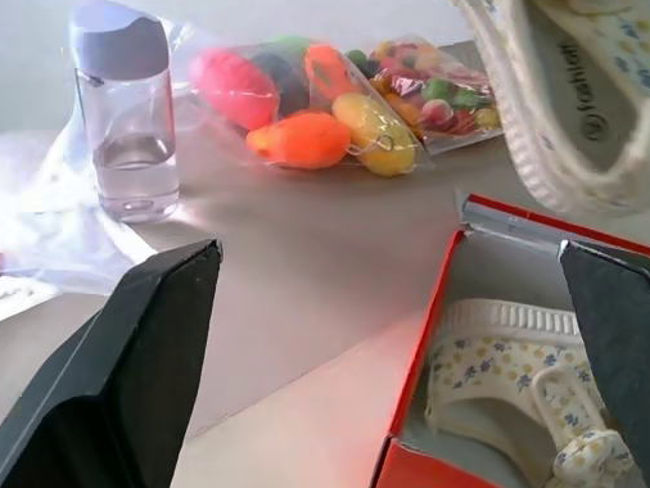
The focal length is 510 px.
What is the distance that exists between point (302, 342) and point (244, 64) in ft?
0.782

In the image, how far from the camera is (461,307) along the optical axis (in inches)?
9.99

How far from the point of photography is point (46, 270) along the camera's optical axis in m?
0.279

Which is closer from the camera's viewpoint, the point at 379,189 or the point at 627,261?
the point at 627,261

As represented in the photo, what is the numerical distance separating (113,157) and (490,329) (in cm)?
24.1

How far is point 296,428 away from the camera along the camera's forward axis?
9.99 inches

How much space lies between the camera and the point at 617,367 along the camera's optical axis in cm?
7.9

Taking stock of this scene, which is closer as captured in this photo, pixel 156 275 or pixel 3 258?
pixel 156 275

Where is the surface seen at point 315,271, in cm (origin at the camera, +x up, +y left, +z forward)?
(-1.8, 0.6, 33.0)

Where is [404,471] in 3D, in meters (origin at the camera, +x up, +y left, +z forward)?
(-0.083, -0.029, 0.184)

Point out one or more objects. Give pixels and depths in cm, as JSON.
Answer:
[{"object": "bottle", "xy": [127, 107], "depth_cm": 30.6}]

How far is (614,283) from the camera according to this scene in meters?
0.080

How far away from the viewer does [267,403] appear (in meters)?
0.260

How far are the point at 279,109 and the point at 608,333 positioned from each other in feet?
1.211

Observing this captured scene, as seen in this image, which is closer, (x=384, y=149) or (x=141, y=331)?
(x=141, y=331)

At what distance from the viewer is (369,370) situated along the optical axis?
0.279 metres

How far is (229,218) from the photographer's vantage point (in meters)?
0.359

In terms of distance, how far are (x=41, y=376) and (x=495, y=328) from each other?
215mm
